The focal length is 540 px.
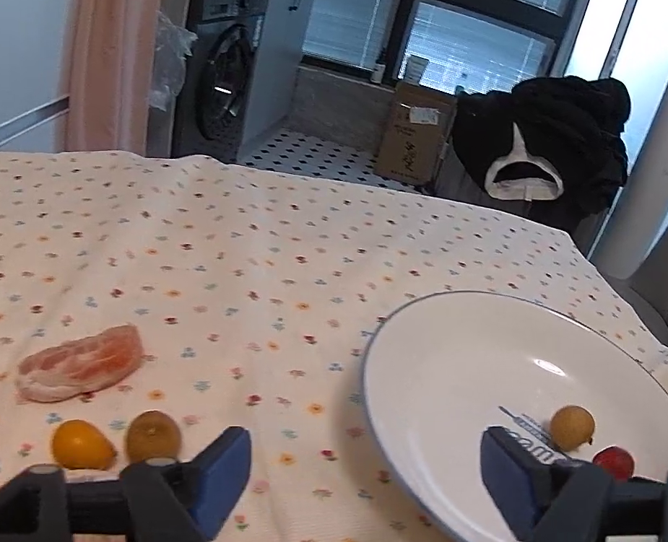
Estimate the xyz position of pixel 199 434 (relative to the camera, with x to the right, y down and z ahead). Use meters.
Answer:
(-0.065, 0.078, 0.245)

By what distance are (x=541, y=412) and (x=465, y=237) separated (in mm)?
227

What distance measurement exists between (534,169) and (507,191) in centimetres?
8.1

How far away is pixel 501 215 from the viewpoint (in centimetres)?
56.5

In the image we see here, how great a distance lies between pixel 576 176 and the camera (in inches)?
44.00

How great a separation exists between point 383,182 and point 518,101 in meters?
1.323

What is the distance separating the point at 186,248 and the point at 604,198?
1.029 metres

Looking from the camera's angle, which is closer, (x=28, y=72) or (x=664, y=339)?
(x=28, y=72)

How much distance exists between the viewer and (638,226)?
3.911 ft

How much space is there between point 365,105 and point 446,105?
457 millimetres

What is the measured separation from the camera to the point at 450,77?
265.2 cm

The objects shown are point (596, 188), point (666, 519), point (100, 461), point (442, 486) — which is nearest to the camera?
point (666, 519)

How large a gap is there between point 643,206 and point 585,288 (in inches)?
35.68

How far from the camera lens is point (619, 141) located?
1.103 meters

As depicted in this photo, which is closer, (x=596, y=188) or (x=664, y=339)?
(x=664, y=339)

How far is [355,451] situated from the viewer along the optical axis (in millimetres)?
258

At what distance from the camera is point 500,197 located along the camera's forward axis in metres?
1.184

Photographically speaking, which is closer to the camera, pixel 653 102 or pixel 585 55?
pixel 653 102

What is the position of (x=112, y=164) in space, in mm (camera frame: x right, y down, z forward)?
(-206, -100, 464)

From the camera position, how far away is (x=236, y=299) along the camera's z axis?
32.6 cm

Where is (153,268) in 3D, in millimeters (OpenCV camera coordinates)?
(-122, -3, 349)

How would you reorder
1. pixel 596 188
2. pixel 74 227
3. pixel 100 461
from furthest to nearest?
1. pixel 596 188
2. pixel 74 227
3. pixel 100 461

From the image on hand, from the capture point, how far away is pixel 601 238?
1.295m
